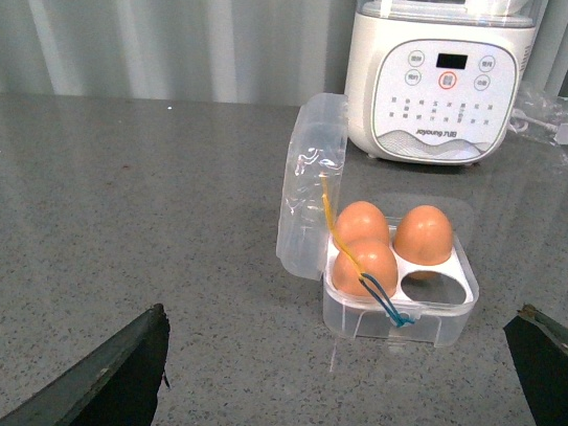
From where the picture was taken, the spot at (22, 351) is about 10.1 inches away.
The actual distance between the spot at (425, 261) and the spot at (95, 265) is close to 9.9 inches.
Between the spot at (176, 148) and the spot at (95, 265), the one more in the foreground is the spot at (95, 265).
